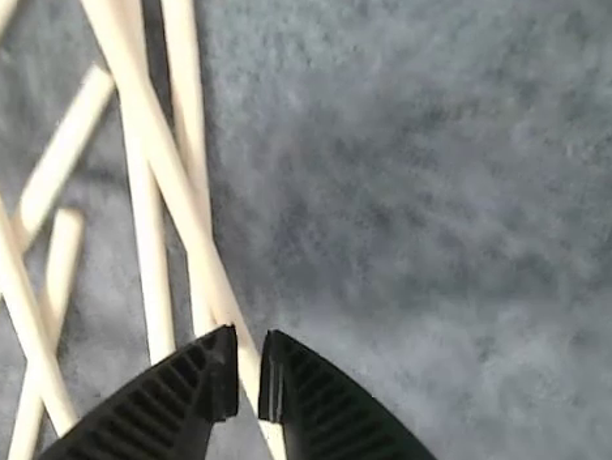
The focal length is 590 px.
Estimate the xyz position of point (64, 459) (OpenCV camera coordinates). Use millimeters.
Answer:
(-36, 34, 86)

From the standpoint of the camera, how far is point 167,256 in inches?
5.01

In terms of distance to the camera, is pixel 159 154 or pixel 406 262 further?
pixel 406 262

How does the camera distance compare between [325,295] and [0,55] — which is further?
[325,295]

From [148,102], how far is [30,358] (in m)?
0.063

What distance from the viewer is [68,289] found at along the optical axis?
129 millimetres

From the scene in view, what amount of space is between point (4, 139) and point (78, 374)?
2.30 inches

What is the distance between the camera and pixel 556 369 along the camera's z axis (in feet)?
0.469

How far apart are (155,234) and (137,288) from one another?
0.017m

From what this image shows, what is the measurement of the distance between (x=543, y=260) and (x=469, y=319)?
0.020 metres

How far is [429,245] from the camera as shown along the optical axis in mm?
132

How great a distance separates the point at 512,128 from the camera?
12.3cm

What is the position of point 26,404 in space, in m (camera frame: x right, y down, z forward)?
(-0.069, 0.043, 0.141)

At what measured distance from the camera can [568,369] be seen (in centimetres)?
14.3

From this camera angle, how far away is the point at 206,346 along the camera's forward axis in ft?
0.376

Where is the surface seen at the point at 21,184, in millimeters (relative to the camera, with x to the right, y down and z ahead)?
(-60, -10, 121)

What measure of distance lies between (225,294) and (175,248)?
1.5 centimetres

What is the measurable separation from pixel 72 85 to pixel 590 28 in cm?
9.9

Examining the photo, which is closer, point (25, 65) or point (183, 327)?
point (25, 65)

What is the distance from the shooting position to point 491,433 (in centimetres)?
14.9

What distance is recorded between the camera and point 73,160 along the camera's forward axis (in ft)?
0.385
